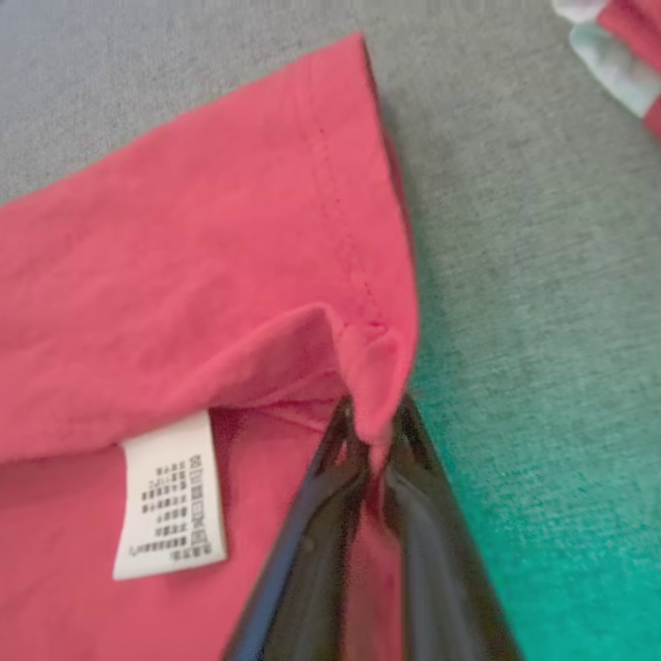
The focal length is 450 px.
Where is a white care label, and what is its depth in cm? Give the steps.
Location: (173, 526)
Edge pixels: (152, 431), (171, 571)
Apparent size = √((171 - 152)² + (571 - 431)²) = 141 px
True size ≈ 3.3 cm
Depth = focal length · true size / apparent size = 450 · 3.3 / 141 = 10.5 cm
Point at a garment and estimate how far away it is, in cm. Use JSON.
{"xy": [185, 285], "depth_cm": 11.4}
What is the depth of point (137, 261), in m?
0.120
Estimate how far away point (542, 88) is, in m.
0.106
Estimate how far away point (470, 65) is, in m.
0.113
